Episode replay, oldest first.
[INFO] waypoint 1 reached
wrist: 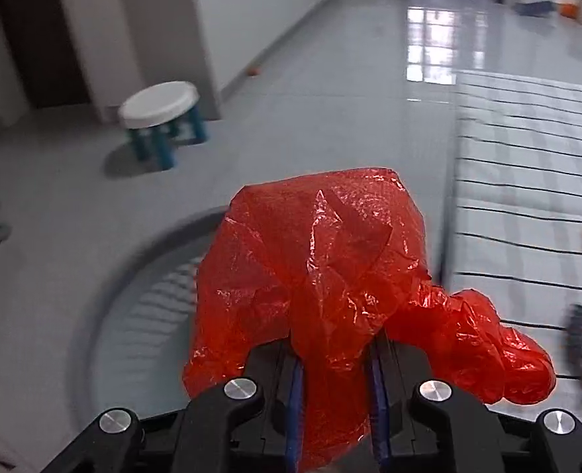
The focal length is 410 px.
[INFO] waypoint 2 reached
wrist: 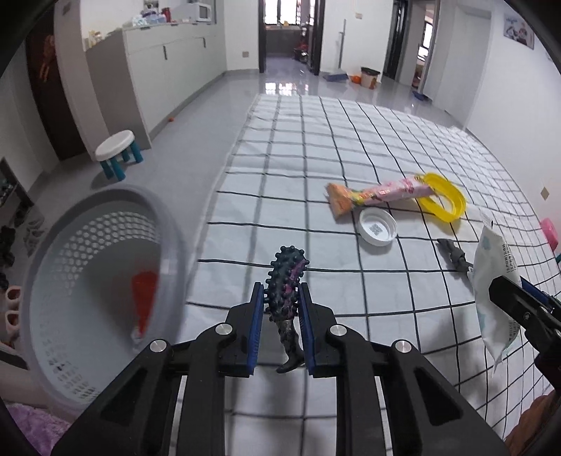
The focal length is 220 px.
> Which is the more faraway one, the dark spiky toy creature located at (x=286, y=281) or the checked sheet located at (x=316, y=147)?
The checked sheet.
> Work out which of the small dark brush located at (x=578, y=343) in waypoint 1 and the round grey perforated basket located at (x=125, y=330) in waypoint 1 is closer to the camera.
The small dark brush.
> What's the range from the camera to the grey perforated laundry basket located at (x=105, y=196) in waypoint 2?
~20.3 cm.
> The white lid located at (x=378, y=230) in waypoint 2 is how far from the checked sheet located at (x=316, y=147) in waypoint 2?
~15.1 cm.
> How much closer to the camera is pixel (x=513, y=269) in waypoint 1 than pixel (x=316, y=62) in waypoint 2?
192.5 cm.
